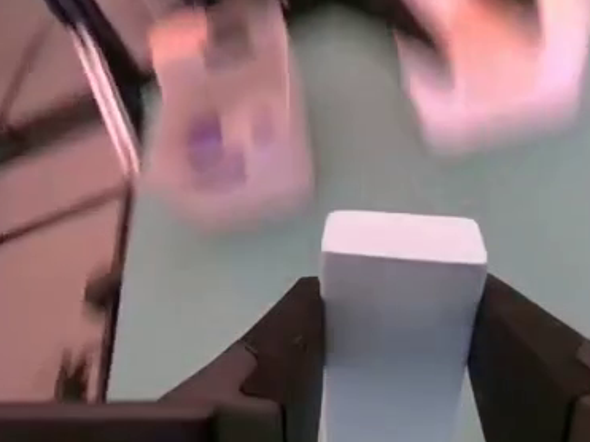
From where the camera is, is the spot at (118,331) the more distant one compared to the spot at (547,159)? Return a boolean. True
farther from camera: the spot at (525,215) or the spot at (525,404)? The spot at (525,215).
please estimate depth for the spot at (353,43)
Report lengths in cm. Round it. Roughly 54 cm.
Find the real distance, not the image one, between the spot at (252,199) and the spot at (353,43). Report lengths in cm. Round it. Roughly 23 cm.
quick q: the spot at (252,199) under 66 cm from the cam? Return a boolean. True
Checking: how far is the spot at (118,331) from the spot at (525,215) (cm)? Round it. Roughly 31 cm.
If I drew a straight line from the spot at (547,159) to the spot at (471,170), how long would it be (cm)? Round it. Roughly 5 cm.
